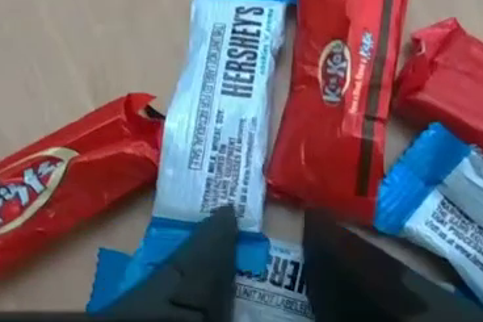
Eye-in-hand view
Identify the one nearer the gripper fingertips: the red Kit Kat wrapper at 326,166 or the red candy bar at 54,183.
The red Kit Kat wrapper.

